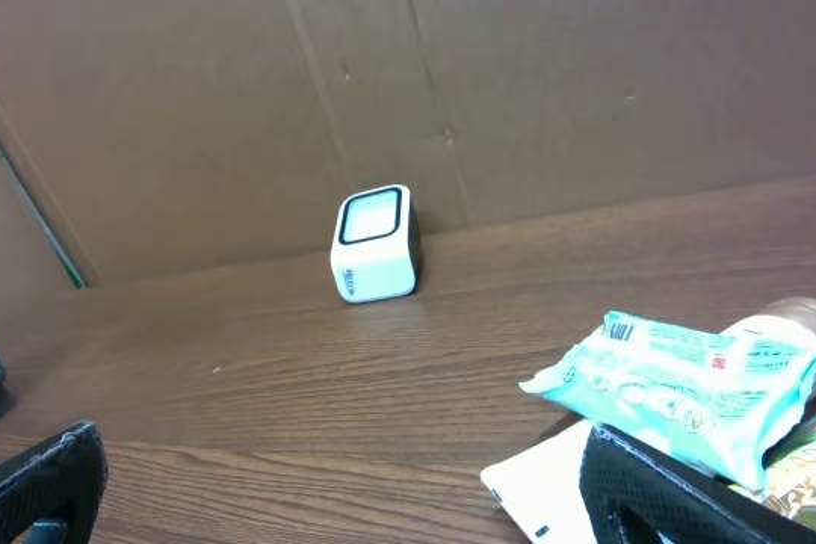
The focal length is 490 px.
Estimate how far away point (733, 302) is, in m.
0.359
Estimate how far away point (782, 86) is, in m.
0.455
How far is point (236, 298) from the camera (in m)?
0.686
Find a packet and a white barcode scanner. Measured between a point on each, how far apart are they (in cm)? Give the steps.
Packet: pixel (703, 392), depth ~ 23.0 cm
White barcode scanner: pixel (374, 256), depth ~ 52.6 cm
Difference across the image ~ 15.5 cm
Depth difference = 52.6 - 23.0 = 29.6 cm
Distance = sqrt(difference across the image**2 + depth difference**2) = sqrt(15.5**2 + 29.6**2) = 33.4 cm
